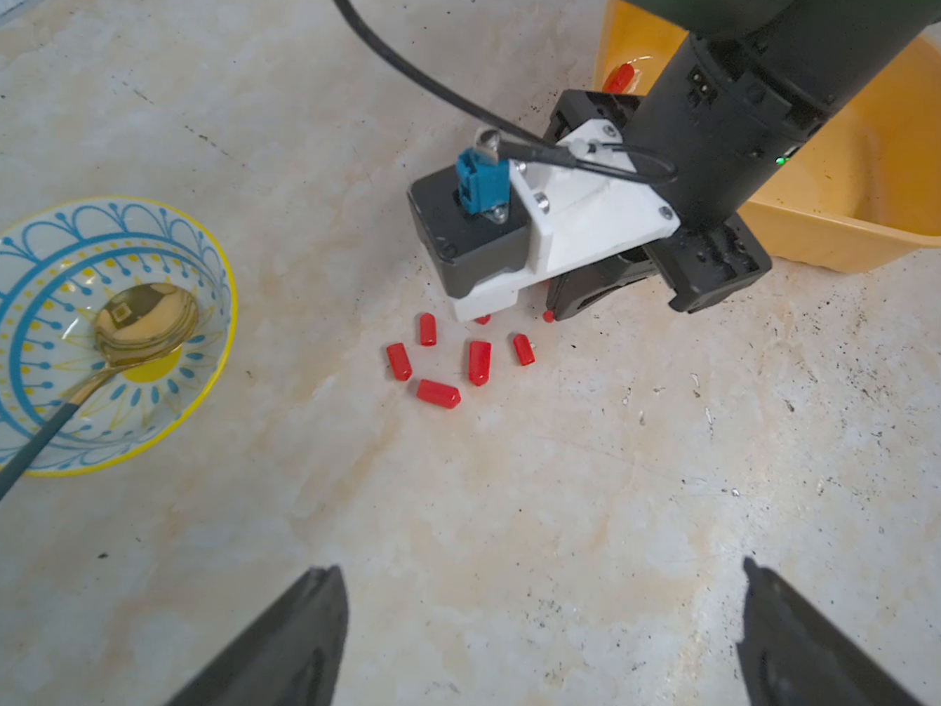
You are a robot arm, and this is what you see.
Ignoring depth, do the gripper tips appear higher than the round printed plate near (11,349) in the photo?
No.

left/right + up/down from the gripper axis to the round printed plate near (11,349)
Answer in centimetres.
You'd move 23 cm to the left and 2 cm down.

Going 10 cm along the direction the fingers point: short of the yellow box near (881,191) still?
yes

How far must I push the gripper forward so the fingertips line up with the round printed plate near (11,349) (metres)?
Looks like 0.12 m.

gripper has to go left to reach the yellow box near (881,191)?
no

